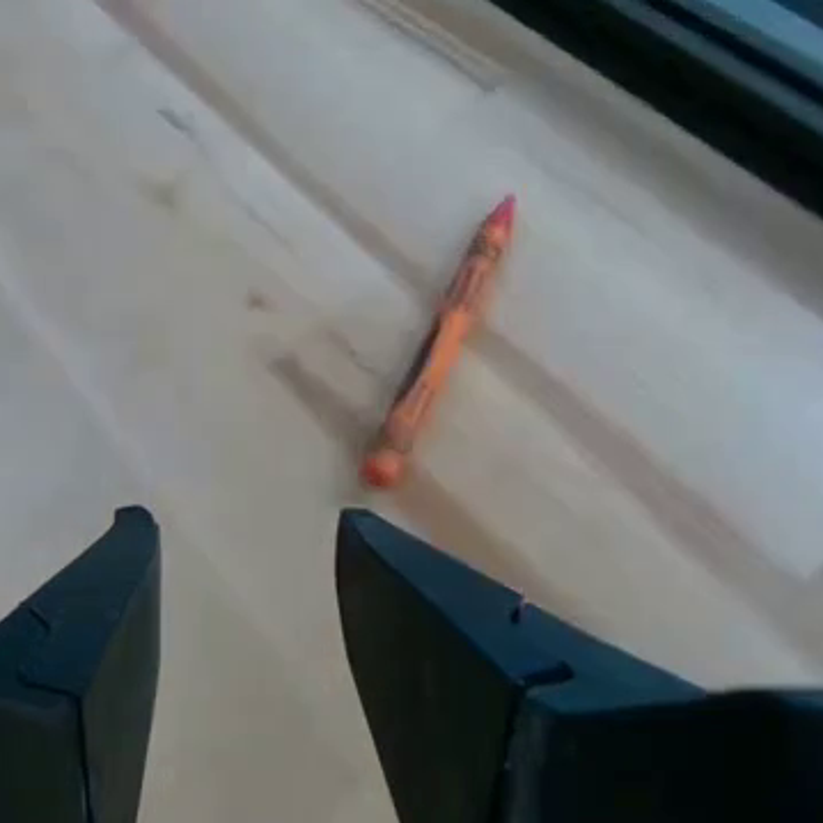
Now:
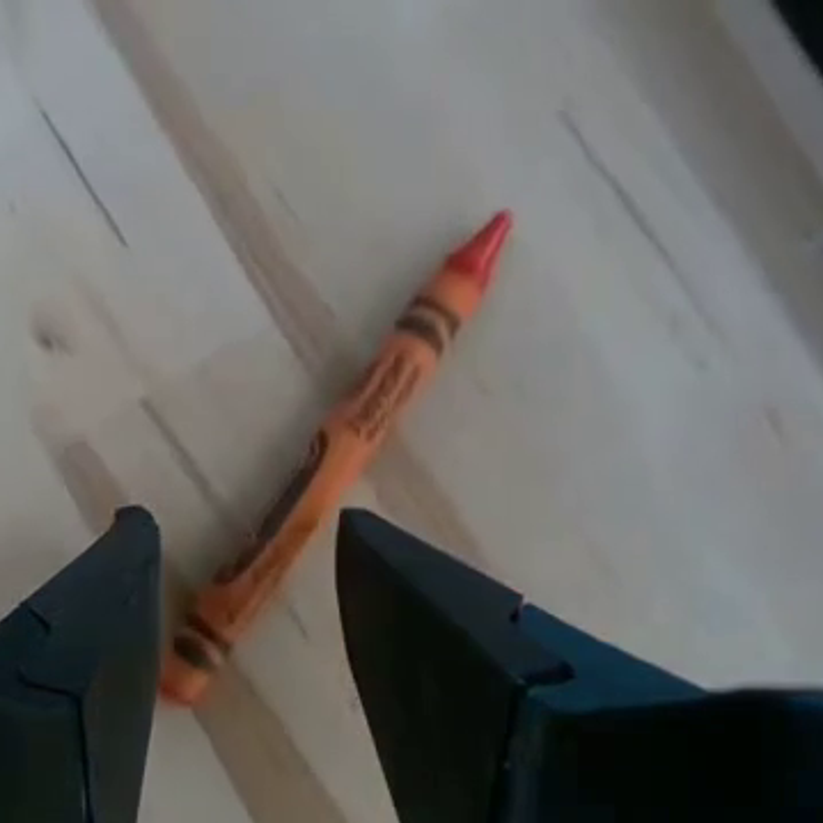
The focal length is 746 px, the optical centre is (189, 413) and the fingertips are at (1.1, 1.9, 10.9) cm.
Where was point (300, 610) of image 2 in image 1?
[455, 423]
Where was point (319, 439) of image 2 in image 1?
[435, 318]
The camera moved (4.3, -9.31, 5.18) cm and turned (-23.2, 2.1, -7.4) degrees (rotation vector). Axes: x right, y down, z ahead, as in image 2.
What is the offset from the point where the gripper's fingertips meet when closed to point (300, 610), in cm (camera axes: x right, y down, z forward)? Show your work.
Same point in image 1: (455, 423)
Lens distortion: small
With the camera's turn undone = (455, 423) rotated by (23.2, -2.1, 7.4) degrees = (459, 144)
Shift in y = 144 − 610 = -466 px
Pixels from centre = 144 − 413 = -269 px
Depth = (focal length × move down − pixels from centre × move ahead) / shift = (746 × (-9.31) − (-269) × 5.18) / (-466) = (-6945.26 − (-1393.42)) / (-466) = -5551.84 / (-466) = 11.9 cm
Right of the camera = (x − centre x) × depth / focal length = (300 − 189) × 11.9 / 746 = 1.8 cm
Down from the camera = (y − centre y) × depth / focal length = (610 − 413) × 11.9 / 746 = 3.1 cm
Offset = (right, down, depth) − fingertips = (1.8, 3.1, 11.9) − (1.1, 1.9, 10.9) = (0.7, 1.2, 1.0) cm
Between the fingers? maybe
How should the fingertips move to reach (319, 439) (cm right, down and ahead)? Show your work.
Same point in image 1: (435, 318)
Lens distortion: small
With the camera's turn undone = (435, 318) rotated by (23.2, -2.1, 7.4) degrees = (469, 17)
Shift in y = 17 − 439 = -422 px
Pixels from centre = 17 − 413 = -396 px
Depth = (focal length × move down − pixels from centre × move ahead) / shift = (746 × (-9.31) − (-396) × 5.18) / (-422) = (-6945.26 − (-2051.28)) / (-422) = -4893.98 / (-422) = 11.6 cm
Right of the camera = (x − centre x) × depth / focal length = (319 − 189) × 11.6 / 746 = 2.0 cm
Down from the camera = (y − centre y) × depth / focal length = (439 − 413) × 11.6 / 746 = 0.4 cm
Offset = (right, down, depth) − fingertips = (2.0, 0.4, 11.6) − (1.1, 1.9, 10.9) = (0.9, -1.5, 0.7) cm
Between the fingers? maybe
